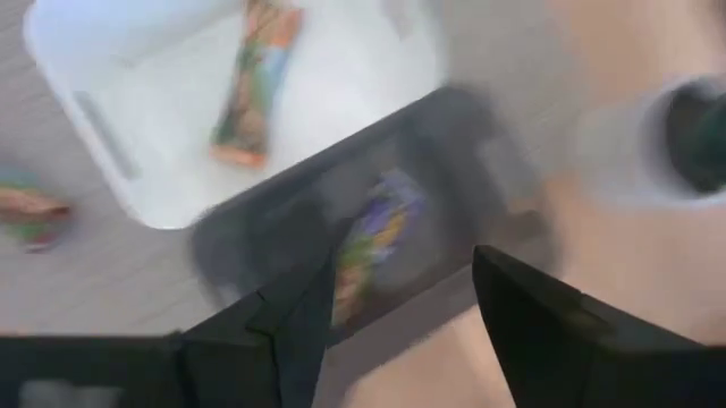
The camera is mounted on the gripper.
### Calculate the gripper-frame translation, excluding approach, that aligns the gripper with the orange bar at pixel x=260, y=78. Give it in centimeters.
8.0 centimetres to the left / 4.8 centimetres up.

### The dark grey bin at pixel x=455, y=147 — left of the gripper or not? Yes or no?
No.

### Camera distance of the dark grey bin at pixel x=455, y=147 in centimeters?
28.0 centimetres.

### Is the pointing axis of your fingers within 3 centimetres of the purple-green bar at pixel x=380, y=231? Yes or no?
No.

